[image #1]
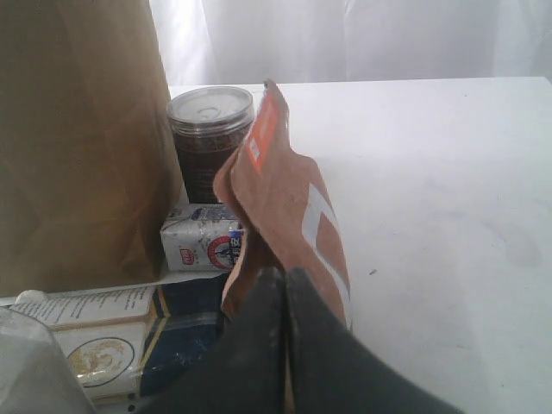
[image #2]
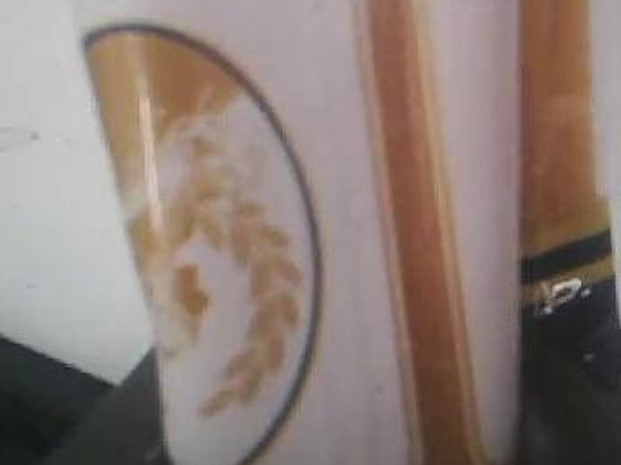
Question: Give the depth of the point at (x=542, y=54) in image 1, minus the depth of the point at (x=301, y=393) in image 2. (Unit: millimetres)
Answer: 646

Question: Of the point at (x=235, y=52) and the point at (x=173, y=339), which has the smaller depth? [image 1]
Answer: point at (x=173, y=339)

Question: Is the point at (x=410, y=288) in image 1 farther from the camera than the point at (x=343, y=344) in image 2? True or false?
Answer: true

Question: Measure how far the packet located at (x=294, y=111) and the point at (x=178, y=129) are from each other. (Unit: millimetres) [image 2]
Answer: 9

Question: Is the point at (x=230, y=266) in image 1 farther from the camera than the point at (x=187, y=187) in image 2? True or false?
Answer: true

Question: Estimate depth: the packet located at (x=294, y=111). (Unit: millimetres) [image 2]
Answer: 68

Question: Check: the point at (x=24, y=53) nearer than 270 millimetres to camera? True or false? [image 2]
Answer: true

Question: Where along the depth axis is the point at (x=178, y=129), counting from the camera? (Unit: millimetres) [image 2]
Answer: 67

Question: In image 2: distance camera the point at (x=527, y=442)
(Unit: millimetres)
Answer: 90

